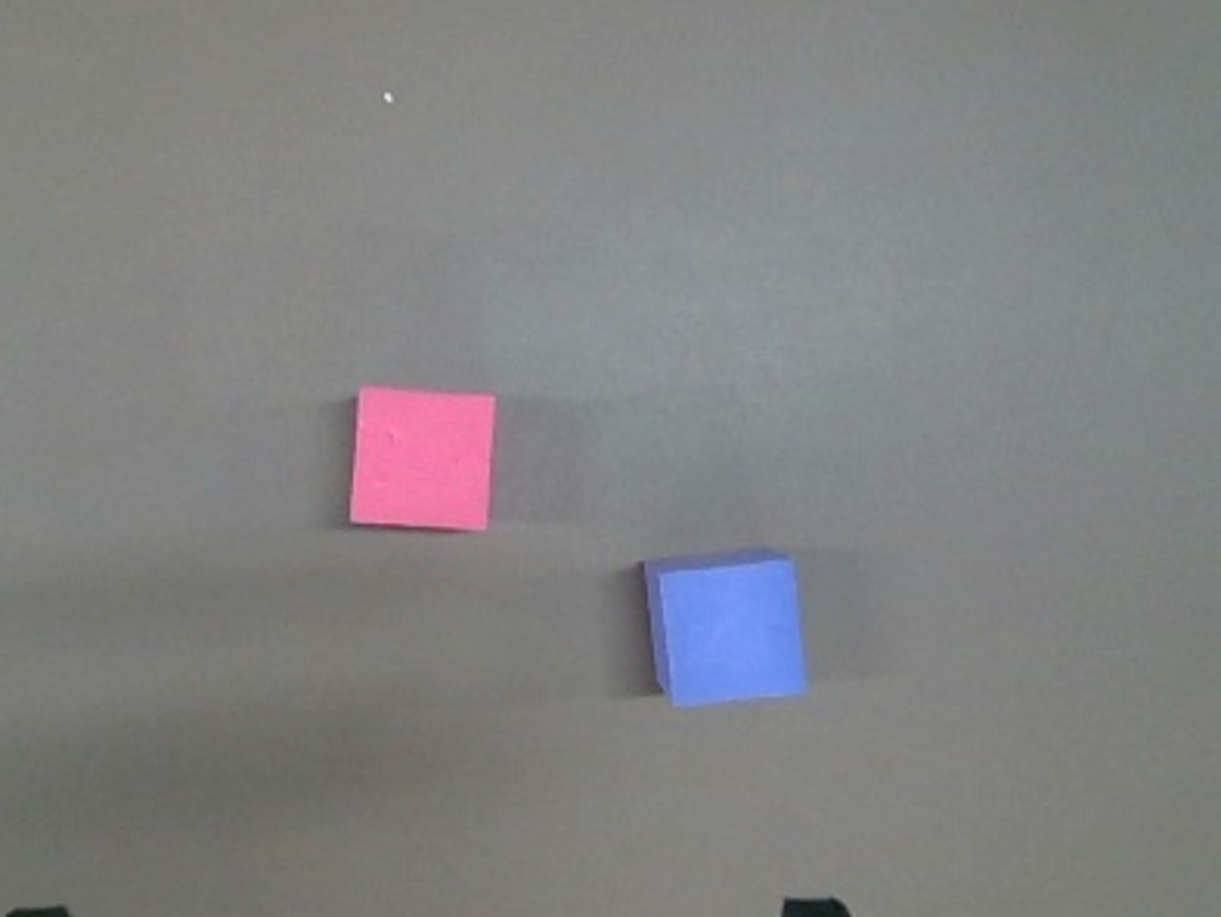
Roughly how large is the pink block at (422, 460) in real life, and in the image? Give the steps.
True size ≈ 5.8 cm
Endpoints: (419, 524), (427, 391)
Apparent size = √((427 - 419)² + (524 - 391)²) = 133 px
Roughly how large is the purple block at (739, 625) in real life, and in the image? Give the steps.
True size ≈ 6.3 cm
Endpoints: (651, 635), (796, 619)
Apparent size = √((796 - 651)² + (635 - 619)²) = 146 px
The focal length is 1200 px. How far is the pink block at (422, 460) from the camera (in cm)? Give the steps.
Distance = focal length × true size / apparent size = 1200 × 5.8 / 133 = 52.3 cm
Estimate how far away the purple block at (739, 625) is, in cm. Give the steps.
Distance = focal length × true size / apparent size = 1200 × 6.3 / 146 = 51.8 cm
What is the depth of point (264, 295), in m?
0.574
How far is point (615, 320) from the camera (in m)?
0.576
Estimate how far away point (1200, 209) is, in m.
0.575
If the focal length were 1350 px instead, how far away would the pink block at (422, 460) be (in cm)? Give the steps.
Distance = focal length × true size / apparent size = 1350 × 5.8 / 133 = 58.9 cm
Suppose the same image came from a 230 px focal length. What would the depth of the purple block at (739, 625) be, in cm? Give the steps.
Distance = focal length × true size / apparent size = 230 × 6.3 / 146 = 9.9 cm
